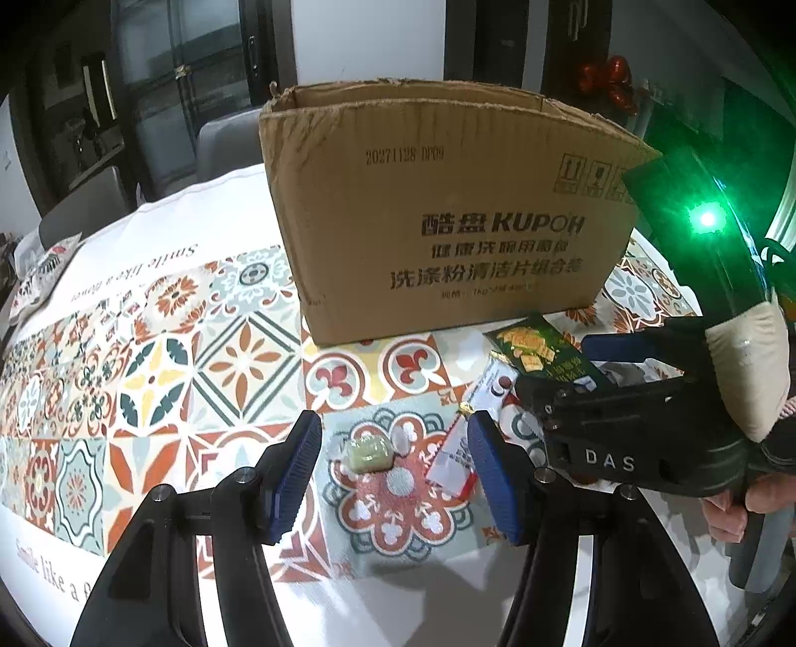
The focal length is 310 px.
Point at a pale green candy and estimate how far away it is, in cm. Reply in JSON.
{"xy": [371, 452], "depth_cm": 15.3}
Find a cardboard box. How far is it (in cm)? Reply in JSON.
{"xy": [429, 205], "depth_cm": 13.1}
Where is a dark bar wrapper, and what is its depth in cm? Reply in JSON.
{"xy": [535, 347], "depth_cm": 18.3}
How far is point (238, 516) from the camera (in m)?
0.058
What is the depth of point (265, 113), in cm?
9.0
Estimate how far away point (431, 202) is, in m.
0.130
